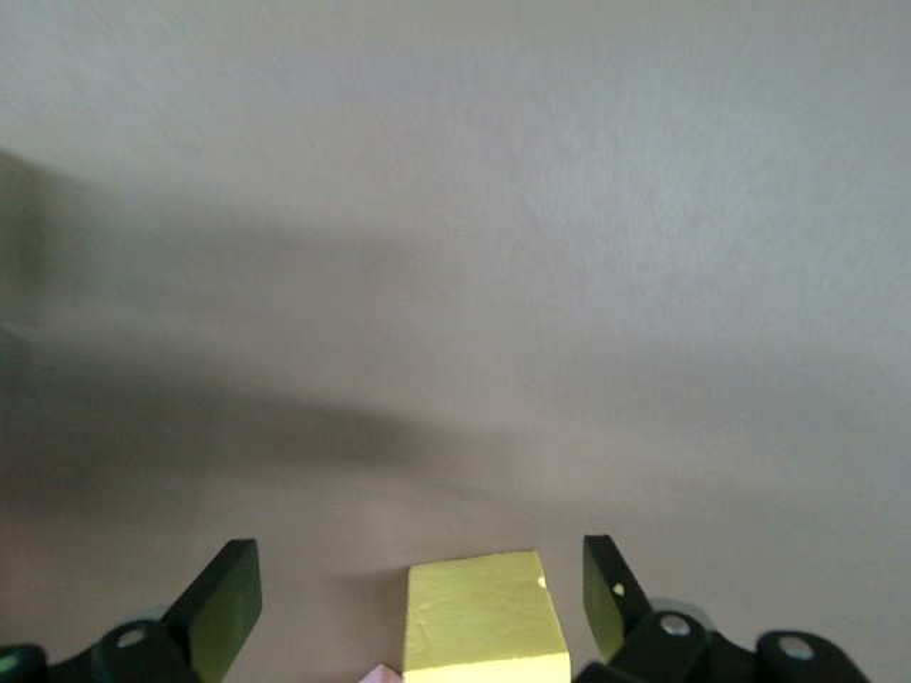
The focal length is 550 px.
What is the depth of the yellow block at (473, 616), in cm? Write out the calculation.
Real span ≈ 5.8 cm
Edges: (407, 616), (555, 616)
Apparent span = 555 − 407 = 148 px
Distance from the camera = focal length × real span / apparent span = 550 × 5.8 / 148 = 21.6 cm
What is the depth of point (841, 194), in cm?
22.2
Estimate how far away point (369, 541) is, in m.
0.246
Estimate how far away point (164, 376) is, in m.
0.224
